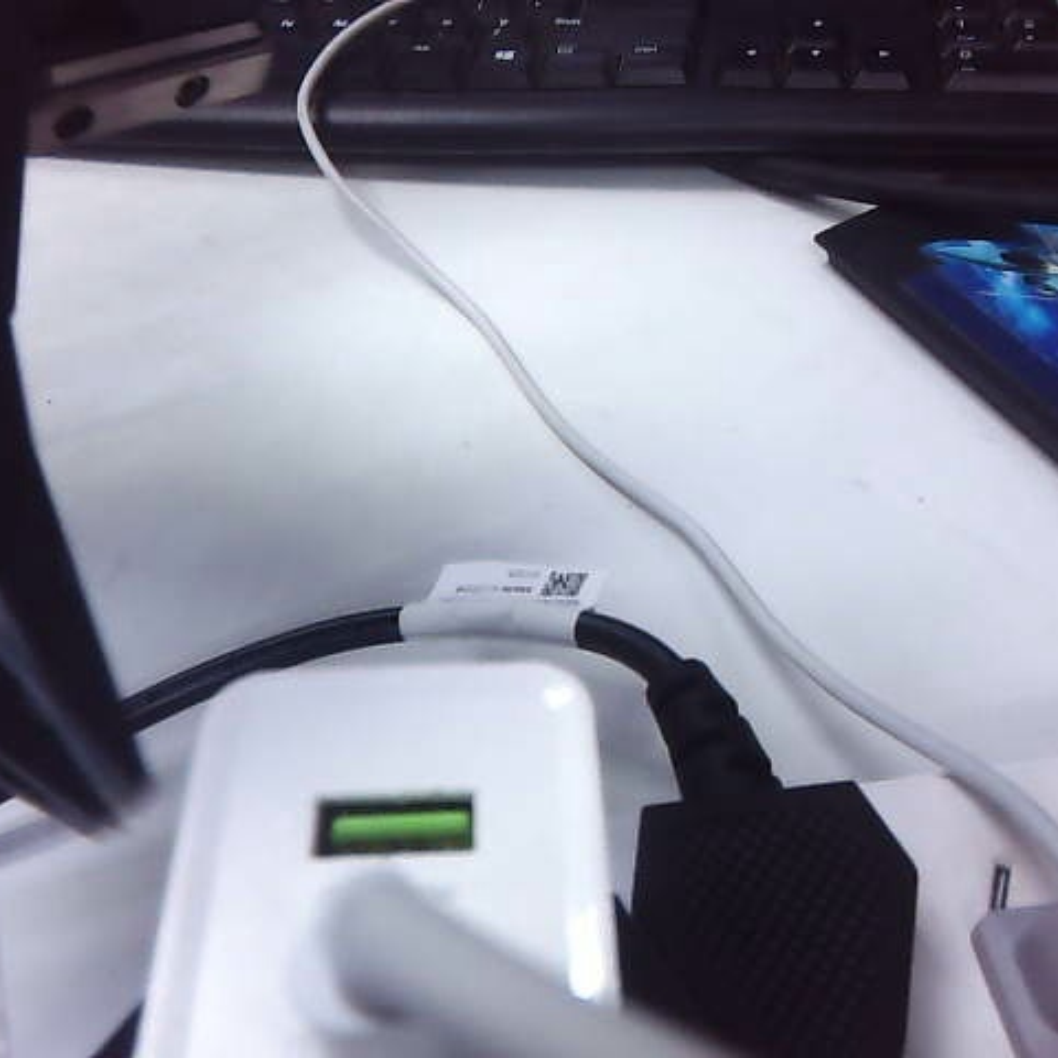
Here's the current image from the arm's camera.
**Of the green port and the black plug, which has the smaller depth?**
the green port

